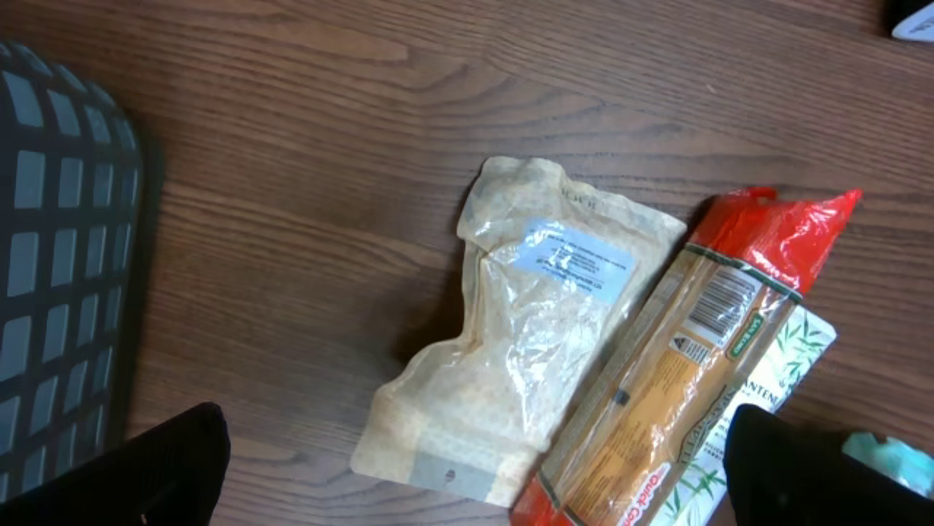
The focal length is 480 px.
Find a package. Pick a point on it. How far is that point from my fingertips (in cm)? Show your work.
Where the fingertips would meet: pixel (464, 432), depth: about 9.5 cm
Package: pixel (569, 246), depth: about 28.3 cm
Ahead = object depth - fingertip depth = 28.3 - 9.5 = 18.8 cm
Right of the fingertips: about 6.1 cm
Down from the fingertips: about -4.5 cm
Distance = sqrt(ahead^2 + right^2 + down^2) = sqrt(18.8^2 + 6.1^2 + (-4.5)^2) = 20.3 cm
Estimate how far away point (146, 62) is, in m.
0.300
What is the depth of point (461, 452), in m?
0.300
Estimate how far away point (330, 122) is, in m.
0.307
